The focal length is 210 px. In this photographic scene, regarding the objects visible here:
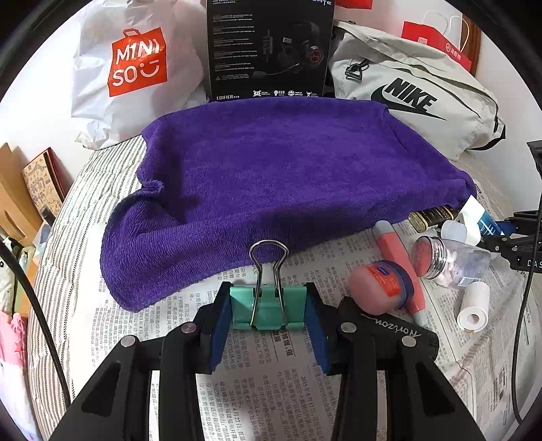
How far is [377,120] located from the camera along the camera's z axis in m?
0.26

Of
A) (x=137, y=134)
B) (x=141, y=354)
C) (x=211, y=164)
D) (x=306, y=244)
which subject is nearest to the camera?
(x=141, y=354)

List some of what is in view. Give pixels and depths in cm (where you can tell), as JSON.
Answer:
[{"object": "purple towel", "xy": [288, 176], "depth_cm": 18.3}, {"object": "white Miniso bag", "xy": [132, 64]}, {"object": "black headset box", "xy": [269, 48]}, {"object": "pink tube", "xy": [402, 261], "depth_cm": 12.7}, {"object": "small Vaseline jar", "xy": [383, 287], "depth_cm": 10.1}, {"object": "black cable", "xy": [34, 299]}]

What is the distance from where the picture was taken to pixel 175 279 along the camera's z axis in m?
0.12

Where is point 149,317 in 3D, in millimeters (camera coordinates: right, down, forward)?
(-76, 52, 111)

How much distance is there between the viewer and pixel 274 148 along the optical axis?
8.34 inches

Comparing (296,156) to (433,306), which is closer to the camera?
(433,306)

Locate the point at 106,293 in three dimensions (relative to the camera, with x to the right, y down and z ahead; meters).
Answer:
(-0.119, 0.042, 0.114)

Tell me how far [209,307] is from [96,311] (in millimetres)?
101

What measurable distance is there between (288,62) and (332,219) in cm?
31.9

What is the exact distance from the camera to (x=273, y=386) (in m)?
0.09

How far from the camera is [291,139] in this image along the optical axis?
226 mm

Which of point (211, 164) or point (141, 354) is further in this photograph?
point (211, 164)

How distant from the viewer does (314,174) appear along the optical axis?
0.19m

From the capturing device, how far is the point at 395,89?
0.25 meters

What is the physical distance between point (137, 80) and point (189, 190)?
0.19 meters

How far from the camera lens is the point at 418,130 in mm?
272

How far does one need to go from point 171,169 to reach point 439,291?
0.26m
